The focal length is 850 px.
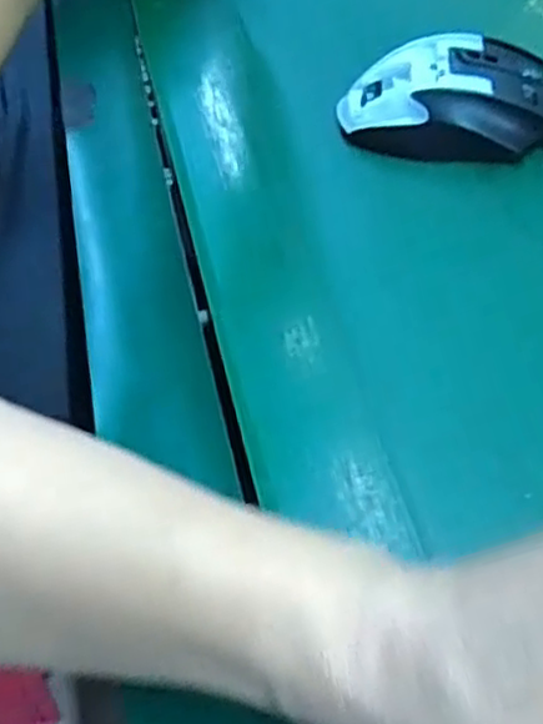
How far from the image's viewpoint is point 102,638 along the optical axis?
23.2cm

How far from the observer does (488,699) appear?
0.178m

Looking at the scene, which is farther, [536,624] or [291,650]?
[291,650]

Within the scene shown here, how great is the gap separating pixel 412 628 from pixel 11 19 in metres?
0.415

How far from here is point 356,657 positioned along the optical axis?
0.195 metres

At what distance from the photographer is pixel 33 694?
1047 millimetres

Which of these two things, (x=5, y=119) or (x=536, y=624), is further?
(x=5, y=119)

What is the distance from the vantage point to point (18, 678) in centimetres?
104.6

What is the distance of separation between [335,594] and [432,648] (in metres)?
0.027

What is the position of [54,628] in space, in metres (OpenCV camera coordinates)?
(-0.057, 0.069, 0.231)

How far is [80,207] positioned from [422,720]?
0.301m

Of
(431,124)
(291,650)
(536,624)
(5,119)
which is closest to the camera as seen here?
(536,624)

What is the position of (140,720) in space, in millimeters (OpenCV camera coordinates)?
(-38, 102, 259)

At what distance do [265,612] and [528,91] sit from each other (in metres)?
0.325

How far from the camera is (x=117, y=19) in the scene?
591 mm

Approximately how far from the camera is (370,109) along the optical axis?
435 mm

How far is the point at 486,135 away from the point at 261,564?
11.35 inches

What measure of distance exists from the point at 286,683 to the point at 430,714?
3.5 cm

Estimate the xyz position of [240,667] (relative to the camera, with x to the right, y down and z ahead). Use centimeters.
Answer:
(-0.8, 7.1, 21.0)

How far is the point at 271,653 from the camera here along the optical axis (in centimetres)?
20.3

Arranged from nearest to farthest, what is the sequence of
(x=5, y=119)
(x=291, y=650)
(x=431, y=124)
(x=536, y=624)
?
(x=536, y=624), (x=291, y=650), (x=431, y=124), (x=5, y=119)

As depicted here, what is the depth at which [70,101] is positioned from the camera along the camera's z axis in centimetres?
47.2
